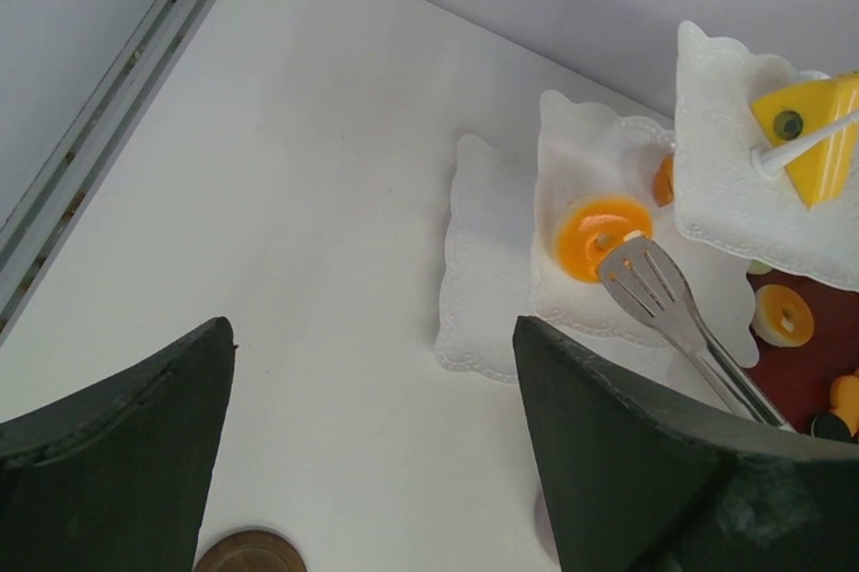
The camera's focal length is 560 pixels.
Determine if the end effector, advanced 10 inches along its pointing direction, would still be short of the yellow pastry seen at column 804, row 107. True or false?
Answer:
False.
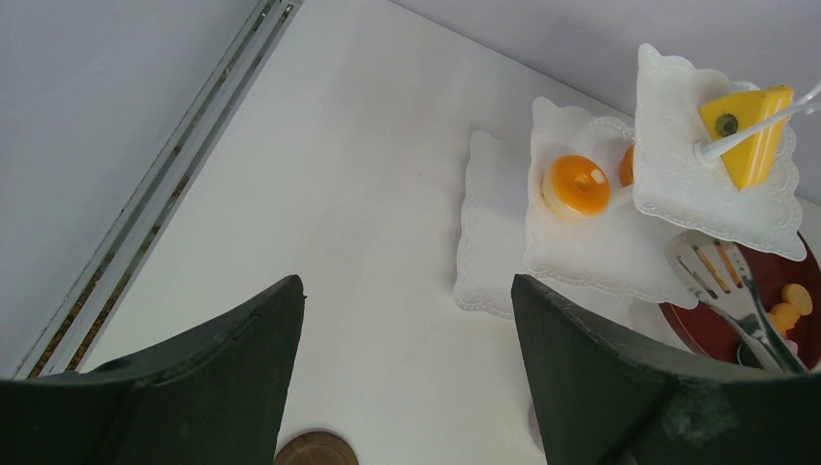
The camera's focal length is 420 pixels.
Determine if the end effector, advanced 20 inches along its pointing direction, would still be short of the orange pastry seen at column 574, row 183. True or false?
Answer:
False.
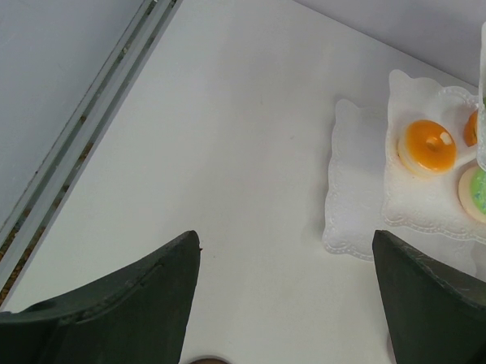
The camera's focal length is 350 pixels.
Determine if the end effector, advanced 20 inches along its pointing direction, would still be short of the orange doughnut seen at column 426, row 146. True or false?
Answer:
False.
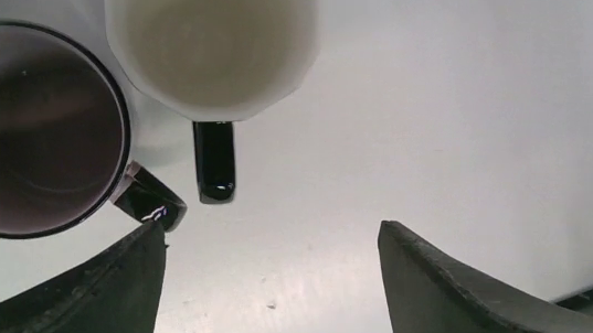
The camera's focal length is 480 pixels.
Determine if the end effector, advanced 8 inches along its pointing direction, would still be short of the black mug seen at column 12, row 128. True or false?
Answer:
False.
